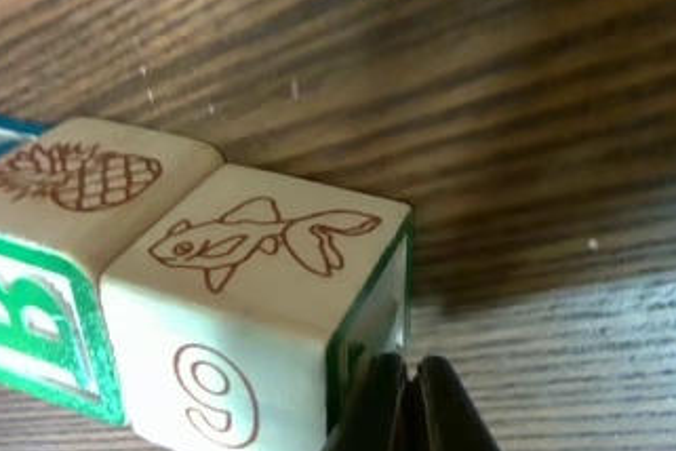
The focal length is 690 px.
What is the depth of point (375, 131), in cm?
9.4
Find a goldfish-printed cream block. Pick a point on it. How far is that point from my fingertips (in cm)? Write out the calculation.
Where the fingertips would meet: at (405, 394), depth: about 9.5 cm
Goldfish-printed cream block: at (255, 293), depth: about 8.1 cm
Ahead = object depth - fingertip depth = 8.1 - 9.5 = -1.4 cm
Right of the fingertips: about -1.8 cm
Down from the fingertips: about -1.7 cm
Straight-line distance = sqrt(ahead^2 + right^2 + down^2) = sqrt((-1.4)^2 + (-1.8)^2 + (-1.7)^2) = 2.8 cm
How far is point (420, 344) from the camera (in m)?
0.11
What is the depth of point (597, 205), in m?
0.09
